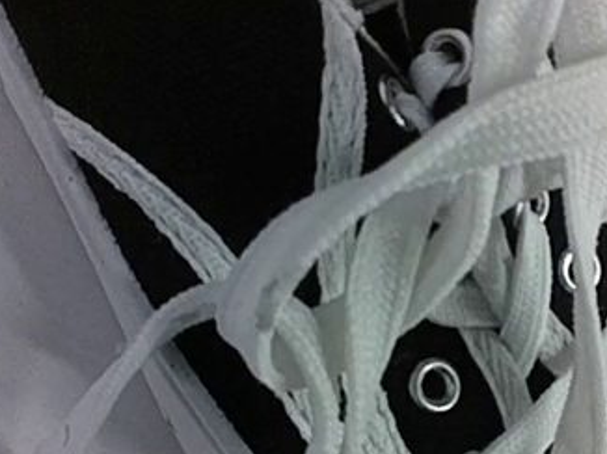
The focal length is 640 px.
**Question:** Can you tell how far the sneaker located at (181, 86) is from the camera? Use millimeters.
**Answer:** 78 millimeters.

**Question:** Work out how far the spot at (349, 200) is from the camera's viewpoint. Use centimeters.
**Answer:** 6.7 centimeters.

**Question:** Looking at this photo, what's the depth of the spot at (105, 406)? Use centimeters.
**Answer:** 11.4 centimeters.

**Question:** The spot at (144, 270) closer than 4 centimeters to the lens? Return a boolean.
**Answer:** False

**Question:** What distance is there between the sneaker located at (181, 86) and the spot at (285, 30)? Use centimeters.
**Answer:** 1.5 centimeters.

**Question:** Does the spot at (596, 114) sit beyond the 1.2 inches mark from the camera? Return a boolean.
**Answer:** True

